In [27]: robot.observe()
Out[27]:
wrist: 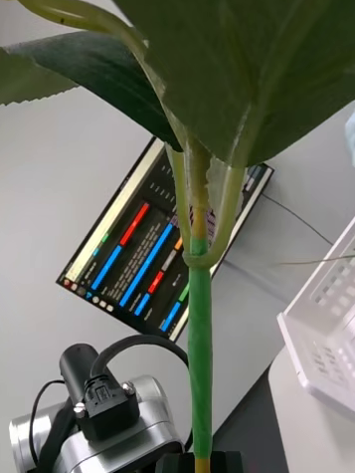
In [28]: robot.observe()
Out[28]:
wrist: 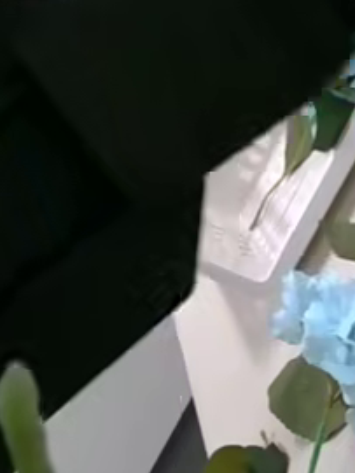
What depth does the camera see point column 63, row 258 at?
0.4 ft
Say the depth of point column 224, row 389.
2.6 ft
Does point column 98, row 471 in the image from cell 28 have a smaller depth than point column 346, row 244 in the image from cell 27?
No
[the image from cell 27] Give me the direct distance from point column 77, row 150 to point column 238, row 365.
5.6 ft
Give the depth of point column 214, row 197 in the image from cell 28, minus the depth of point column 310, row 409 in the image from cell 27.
0.7 ft
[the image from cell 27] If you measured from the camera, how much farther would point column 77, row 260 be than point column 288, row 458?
4.1 ft
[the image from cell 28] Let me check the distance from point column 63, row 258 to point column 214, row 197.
2.7 ft
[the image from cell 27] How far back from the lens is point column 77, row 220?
7.6 ft
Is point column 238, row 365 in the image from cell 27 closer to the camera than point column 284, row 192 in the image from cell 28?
No
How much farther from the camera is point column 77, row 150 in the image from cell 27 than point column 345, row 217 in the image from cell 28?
5.1 ft
